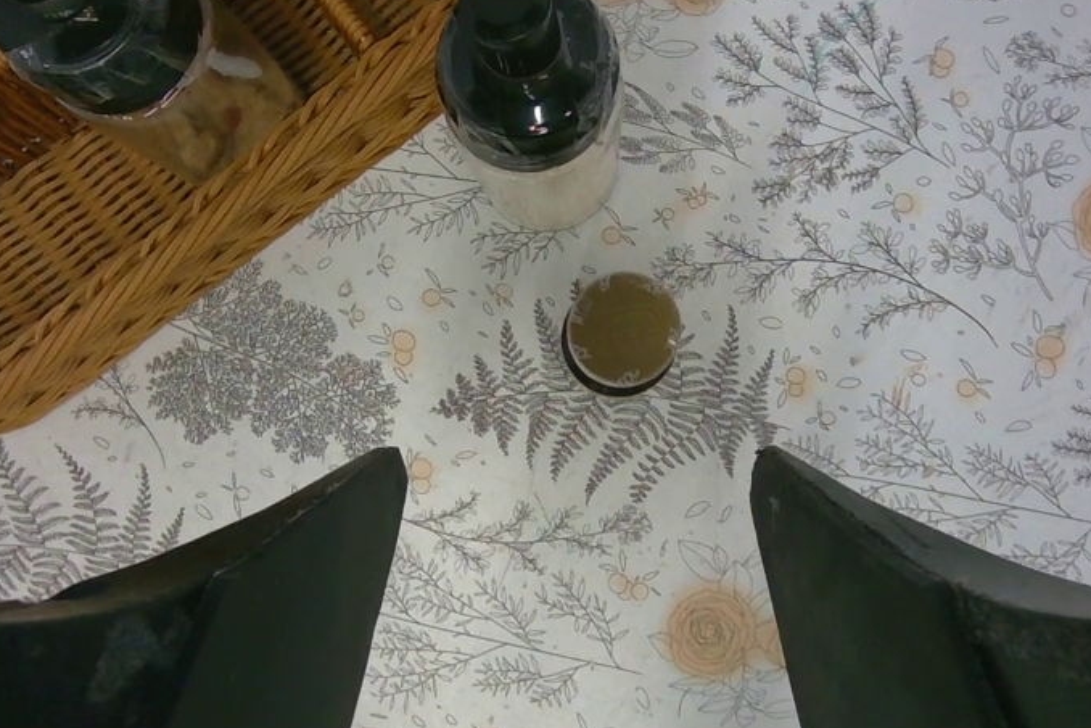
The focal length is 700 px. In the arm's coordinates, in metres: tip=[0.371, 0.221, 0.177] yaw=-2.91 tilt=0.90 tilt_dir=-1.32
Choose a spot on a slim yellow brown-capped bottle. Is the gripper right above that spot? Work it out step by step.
Slim yellow brown-capped bottle: at (625, 332)
Spot straight below the gripper: (590, 422)
Gap right in the picture: about 0.012 m
Gap up in the picture: about 0.028 m
Picture right, in the arm's axes = (cos(yaw), sin(yaw)) = (cos(-2.91), sin(-2.91)) = (-0.973, -0.230)
Picture up, in the arm's axes = (-sin(yaw), cos(yaw)) = (0.230, -0.973)
Move = gap right * picture right + gap up * picture up = 0.012 * (-0.973, -0.230) + 0.028 * (0.230, -0.973) = (-0.005, -0.030) m
Target = tip + move = (0.371, 0.221) + (-0.005, -0.030) = (0.366, 0.191) m
Length of the move = sqrt((-0.005)^2 + (-0.030)^2) = 0.030 m
Lined up (within 0.02 m)? 0.030 >= 0.02, so no
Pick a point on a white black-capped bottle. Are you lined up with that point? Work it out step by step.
White black-capped bottle: at (530, 92)
Spot straight below the gripper: (590, 422)
Gap right in the picture: about -0.015 m
Gap up in the picture: about 0.102 m
Picture right, in the arm's axes = (cos(yaw), sin(yaw)) = (cos(-2.91), sin(-2.91)) = (-0.973, -0.230)
Picture up, in the arm's axes = (-sin(yaw), cos(yaw)) = (0.230, -0.973)
Move = gap right * picture right + gap up * picture up = -0.015 * (-0.973, -0.230) + 0.102 * (0.230, -0.973) = (0.038, -0.096) m
Target = tip + move = (0.371, 0.221) + (0.038, -0.096) = (0.409, 0.125) m
Length of the move = sqrt(0.038^2 + (-0.096)^2) = 0.103 m
Lined up (within 0.02 m)? 0.103 >= 0.02, so no
